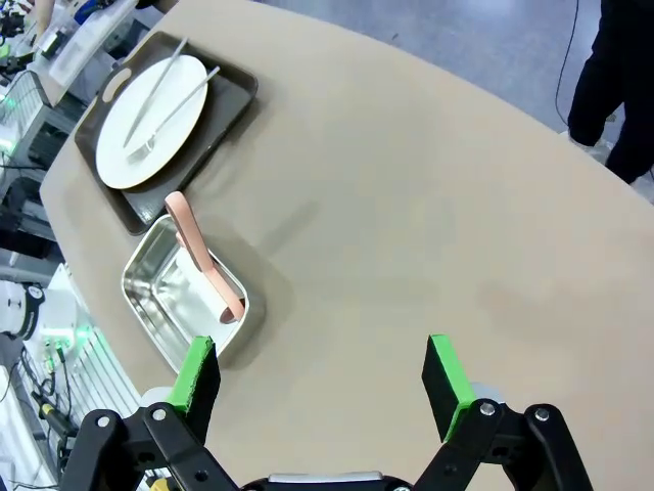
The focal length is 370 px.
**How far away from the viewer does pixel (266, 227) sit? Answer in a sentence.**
The camera is separated from pixel (266, 227) by 0.441 m.

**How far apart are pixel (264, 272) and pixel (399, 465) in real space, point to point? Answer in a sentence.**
A straight line from pixel (264, 272) to pixel (399, 465) would be 0.262 m long.

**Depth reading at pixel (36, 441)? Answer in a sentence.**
The camera is separated from pixel (36, 441) by 0.660 m.

